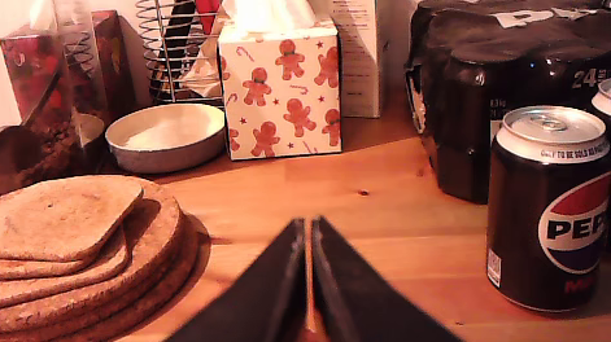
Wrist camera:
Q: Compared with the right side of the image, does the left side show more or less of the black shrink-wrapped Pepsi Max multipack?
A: less
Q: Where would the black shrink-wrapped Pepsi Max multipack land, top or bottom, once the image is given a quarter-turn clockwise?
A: bottom
